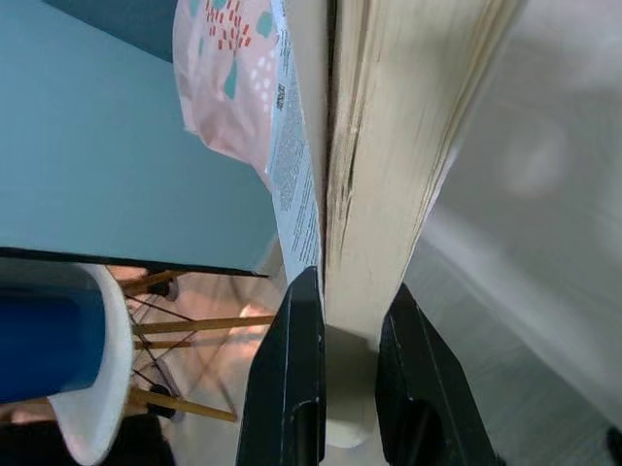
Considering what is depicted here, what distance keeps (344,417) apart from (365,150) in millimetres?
61

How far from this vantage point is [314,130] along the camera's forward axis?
64 millimetres

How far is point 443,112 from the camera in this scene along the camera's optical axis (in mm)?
60

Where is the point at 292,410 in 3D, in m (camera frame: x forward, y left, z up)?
(0.062, 0.003, -0.029)

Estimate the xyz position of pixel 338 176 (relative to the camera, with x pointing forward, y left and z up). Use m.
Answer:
(0.063, -0.004, 0.008)

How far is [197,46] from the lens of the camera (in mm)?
396

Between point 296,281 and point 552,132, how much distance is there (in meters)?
0.261

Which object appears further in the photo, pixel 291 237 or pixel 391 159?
pixel 291 237

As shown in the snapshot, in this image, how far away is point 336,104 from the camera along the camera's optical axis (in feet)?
0.200

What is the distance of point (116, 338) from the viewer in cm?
85.4

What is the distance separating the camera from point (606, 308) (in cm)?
23.7

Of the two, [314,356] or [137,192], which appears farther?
[137,192]

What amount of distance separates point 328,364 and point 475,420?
2.9 centimetres

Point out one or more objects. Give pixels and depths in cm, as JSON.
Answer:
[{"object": "cream page block", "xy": [389, 165], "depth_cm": 6.2}]

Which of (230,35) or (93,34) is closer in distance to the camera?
(230,35)

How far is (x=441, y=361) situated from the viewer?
70mm

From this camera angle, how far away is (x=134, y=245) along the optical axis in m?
0.895

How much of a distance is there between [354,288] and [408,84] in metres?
0.036
